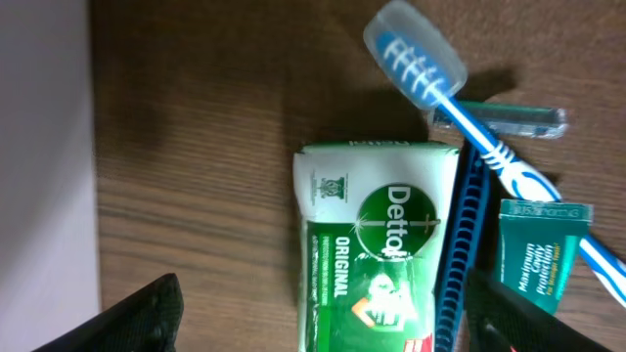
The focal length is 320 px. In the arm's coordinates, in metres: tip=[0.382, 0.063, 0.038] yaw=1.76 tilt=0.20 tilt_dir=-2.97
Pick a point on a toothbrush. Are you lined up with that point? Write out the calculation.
Toothbrush: at (424, 76)
Where the gripper would land: (309, 260)
Gap right in the image ~ 0.038 m
Gap up in the image ~ 0.063 m
Image right, in the arm's axes = (cos(yaw), sin(yaw)) = (cos(1.76), sin(1.76)) = (-0.188, 0.982)
Image up, in the arm's axes = (-sin(yaw), cos(yaw)) = (-0.982, -0.188)
Move = gap right * image right + gap up * image up = 0.038 * (-0.188, 0.982) + 0.063 * (-0.982, -0.188) = (-0.069, 0.025) m
New position = tip + move = (0.382, 0.063) + (-0.069, 0.025) = (0.313, 0.088) m
Length of the move = sqrt((-0.069)**2 + 0.025**2) = 0.073 m
Lined up (within 0.02 m)? 0.073 >= 0.02, so no
